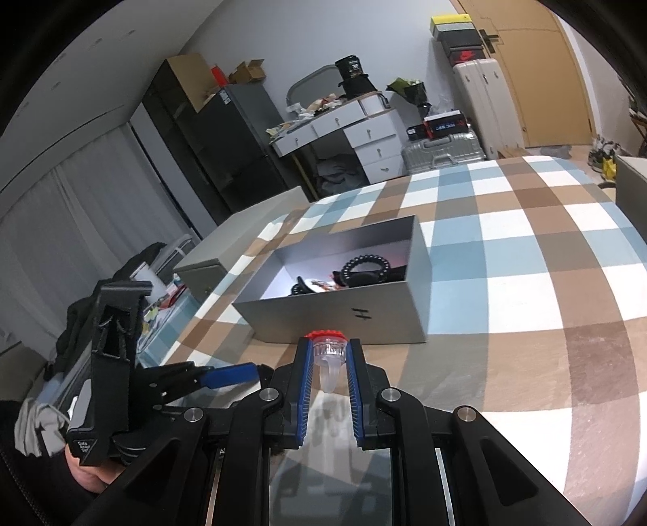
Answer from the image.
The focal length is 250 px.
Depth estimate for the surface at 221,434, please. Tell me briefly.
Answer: The distance from the camera to the surface at 221,434 is 61 millimetres.
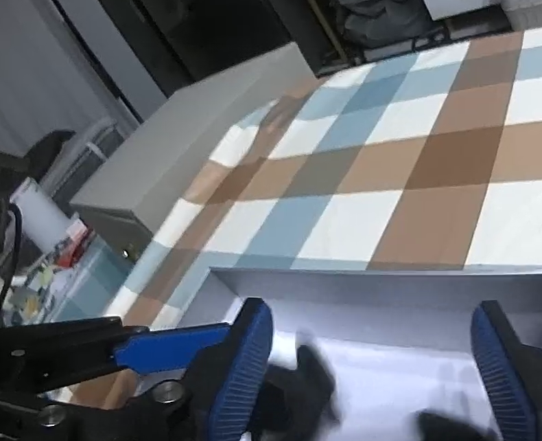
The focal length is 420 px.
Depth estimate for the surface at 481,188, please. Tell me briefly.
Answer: The distance from the camera to the surface at 481,188 is 237 millimetres.
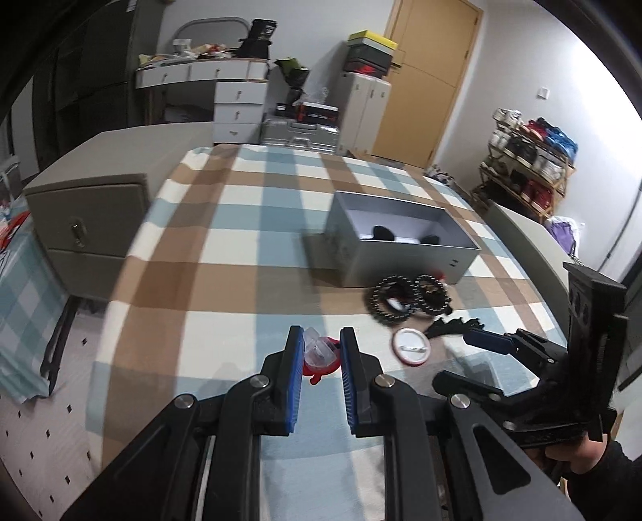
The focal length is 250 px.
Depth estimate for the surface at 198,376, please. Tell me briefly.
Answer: The distance from the camera to the surface at 198,376 is 159 millimetres.
